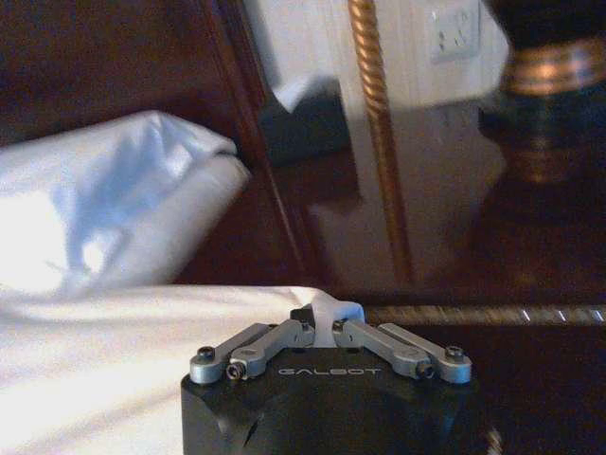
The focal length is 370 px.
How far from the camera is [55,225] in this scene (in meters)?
0.436

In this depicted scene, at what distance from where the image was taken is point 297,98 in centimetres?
58.2

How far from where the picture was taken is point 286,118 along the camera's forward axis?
1.925 ft

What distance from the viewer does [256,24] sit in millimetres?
698

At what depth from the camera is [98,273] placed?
433mm

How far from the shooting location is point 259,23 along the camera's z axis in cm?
69.7

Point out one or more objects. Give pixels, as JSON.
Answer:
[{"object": "duvet", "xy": [115, 323]}]
